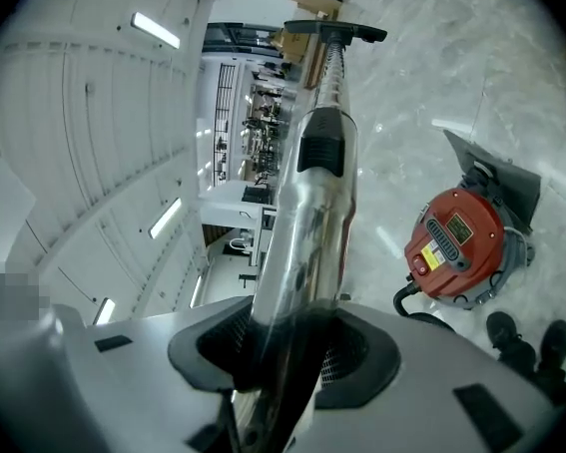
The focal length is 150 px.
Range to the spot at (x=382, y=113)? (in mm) Approx. 892 mm
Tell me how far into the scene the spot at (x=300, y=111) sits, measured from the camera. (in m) Approx. 3.014 m
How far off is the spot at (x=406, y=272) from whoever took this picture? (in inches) Approx. 27.4 in
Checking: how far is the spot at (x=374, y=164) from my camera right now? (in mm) Approx. 1026 mm
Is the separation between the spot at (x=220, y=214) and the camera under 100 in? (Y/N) N
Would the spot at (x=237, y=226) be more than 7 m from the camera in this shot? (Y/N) N
